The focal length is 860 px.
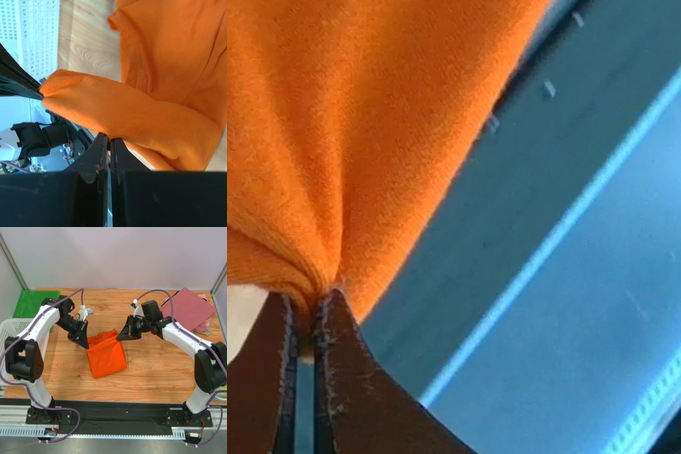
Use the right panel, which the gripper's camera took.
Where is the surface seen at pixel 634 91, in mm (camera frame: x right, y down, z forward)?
(102, -79, 525)

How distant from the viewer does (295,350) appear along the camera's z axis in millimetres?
113

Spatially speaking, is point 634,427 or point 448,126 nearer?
point 448,126

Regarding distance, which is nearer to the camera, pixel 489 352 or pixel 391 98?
pixel 391 98

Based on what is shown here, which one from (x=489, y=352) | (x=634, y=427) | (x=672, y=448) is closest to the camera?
(x=489, y=352)

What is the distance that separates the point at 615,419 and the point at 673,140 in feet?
0.964

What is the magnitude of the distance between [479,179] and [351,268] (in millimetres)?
306

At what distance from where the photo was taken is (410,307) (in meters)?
0.452

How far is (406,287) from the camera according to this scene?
44.1 centimetres

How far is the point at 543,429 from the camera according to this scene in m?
0.674

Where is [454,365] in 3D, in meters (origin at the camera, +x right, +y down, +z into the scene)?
(-0.002, 0.081, 0.514)

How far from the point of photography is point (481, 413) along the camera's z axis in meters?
0.574

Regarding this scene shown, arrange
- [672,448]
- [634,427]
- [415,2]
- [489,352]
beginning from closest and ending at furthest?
[415,2] → [489,352] → [634,427] → [672,448]

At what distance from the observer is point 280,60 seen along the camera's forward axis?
0.131 metres

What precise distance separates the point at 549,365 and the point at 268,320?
51.2 cm

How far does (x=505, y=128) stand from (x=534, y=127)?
0.083 ft

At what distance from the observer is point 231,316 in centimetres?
35.7

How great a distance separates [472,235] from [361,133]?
0.328 meters

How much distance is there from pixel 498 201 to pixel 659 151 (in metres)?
0.165

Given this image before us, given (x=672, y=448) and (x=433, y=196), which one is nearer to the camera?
(x=433, y=196)

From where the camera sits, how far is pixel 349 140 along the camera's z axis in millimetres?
138

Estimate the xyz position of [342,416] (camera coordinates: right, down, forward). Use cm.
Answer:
(-1.2, 2.0, 9.0)

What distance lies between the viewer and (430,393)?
50.8cm
